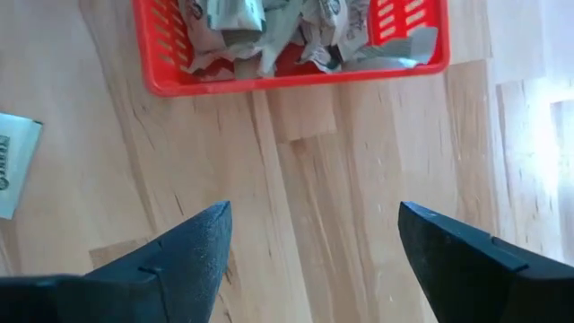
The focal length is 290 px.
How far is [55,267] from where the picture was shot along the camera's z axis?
7.13 inches

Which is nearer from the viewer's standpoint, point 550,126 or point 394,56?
point 394,56

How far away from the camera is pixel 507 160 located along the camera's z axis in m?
0.230

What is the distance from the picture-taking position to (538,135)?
0.232 meters

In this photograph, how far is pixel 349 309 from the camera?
219 millimetres

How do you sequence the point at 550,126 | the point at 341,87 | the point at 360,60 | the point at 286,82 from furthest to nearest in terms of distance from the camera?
the point at 550,126
the point at 341,87
the point at 360,60
the point at 286,82

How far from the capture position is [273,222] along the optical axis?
0.666 feet

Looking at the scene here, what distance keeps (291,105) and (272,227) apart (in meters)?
0.085

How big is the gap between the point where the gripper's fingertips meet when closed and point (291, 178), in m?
0.094

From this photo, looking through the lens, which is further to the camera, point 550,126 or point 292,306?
point 550,126

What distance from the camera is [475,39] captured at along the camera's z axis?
21.6 centimetres

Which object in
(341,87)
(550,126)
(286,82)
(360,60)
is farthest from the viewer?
(550,126)

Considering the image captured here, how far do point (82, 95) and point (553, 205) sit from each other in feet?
1.183

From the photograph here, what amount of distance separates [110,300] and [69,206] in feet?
0.569

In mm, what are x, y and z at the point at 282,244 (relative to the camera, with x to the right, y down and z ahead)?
(-6, 58, 206)

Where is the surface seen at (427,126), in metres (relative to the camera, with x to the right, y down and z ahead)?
(0.101, -0.026, 0.216)

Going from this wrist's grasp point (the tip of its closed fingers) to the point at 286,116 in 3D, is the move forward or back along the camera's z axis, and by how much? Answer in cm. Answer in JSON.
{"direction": "forward", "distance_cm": 8.9}

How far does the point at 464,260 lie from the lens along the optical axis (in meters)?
0.072

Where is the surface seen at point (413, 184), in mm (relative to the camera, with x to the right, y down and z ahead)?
(92, 16, 218)

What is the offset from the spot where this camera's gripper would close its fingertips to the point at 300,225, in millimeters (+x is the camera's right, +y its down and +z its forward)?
(-4, 26, 97)

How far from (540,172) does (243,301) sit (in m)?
0.256

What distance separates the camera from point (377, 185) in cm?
21.4

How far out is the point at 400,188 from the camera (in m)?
0.217

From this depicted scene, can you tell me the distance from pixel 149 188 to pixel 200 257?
128mm

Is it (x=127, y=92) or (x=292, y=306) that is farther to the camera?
(x=292, y=306)

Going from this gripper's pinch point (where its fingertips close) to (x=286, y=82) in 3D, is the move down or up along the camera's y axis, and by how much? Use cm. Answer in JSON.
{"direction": "up", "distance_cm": 5.7}

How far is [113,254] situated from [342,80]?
17.7 centimetres
